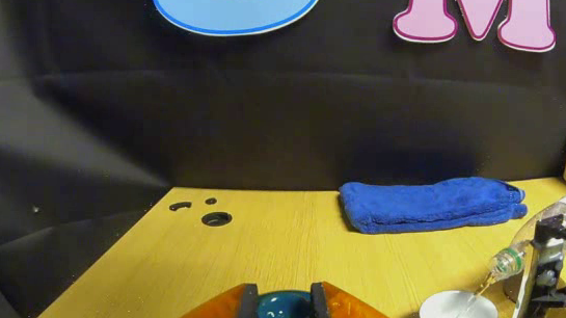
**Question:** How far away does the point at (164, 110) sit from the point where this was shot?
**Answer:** 57.3 centimetres

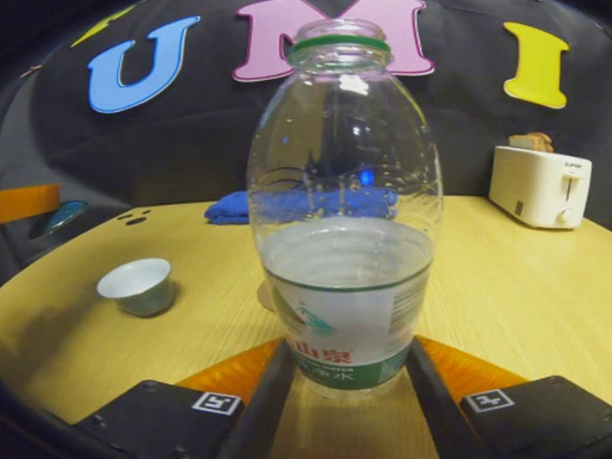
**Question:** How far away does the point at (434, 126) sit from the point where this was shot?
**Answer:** 47.9 centimetres

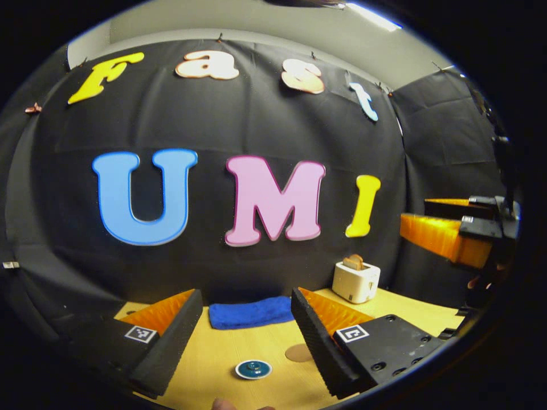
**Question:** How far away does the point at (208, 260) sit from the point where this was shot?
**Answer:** 53.1 centimetres

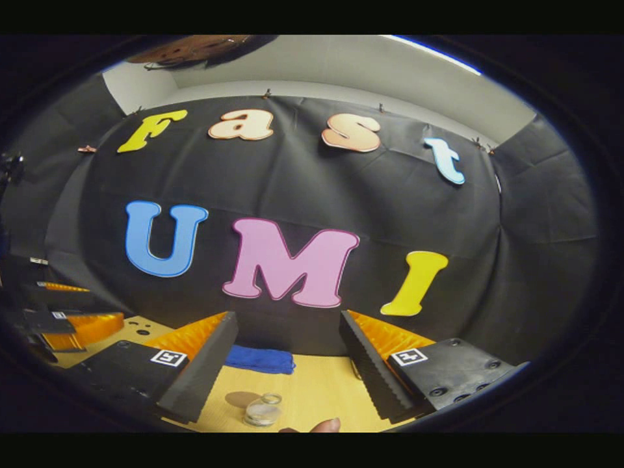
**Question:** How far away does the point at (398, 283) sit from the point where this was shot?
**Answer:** 66.2 centimetres

